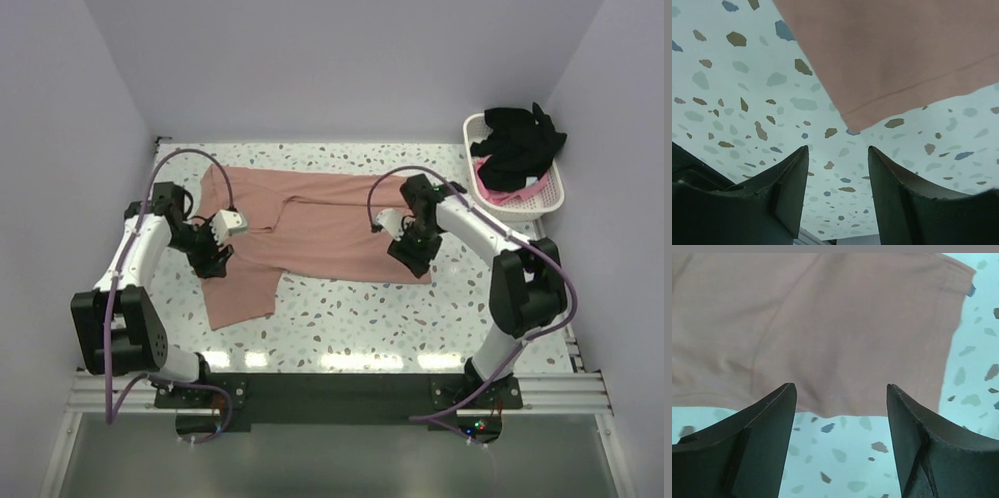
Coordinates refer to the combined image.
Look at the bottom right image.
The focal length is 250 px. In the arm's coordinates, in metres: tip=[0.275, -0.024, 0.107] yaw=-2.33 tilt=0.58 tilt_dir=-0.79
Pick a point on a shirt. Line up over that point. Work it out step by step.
Shirt: pixel (806, 301)
Spot straight below the gripper: (842, 347)
Offset right in the picture ~ -0.034 m
Offset up in the picture ~ 0.044 m
Picture right, in the arm's axes = (cos(yaw), sin(yaw)) = (cos(-2.33), sin(-2.33)) = (-0.688, -0.725)
Picture up, in the arm's axes = (-sin(yaw), cos(yaw)) = (0.725, -0.688)
Move = offset right * picture right + offset up * picture up = -0.034 * (-0.688, -0.725) + 0.044 * (0.725, -0.688) = (0.055, -0.006) m
Goal = tip + move = (0.275, -0.024) + (0.055, -0.006) = (0.330, -0.030) m
Length of the move = sqrt(0.055**2 + (-0.006)**2) = 0.055 m
Lined up already (within 0.02 m)? 0.055 >= 0.02, so no
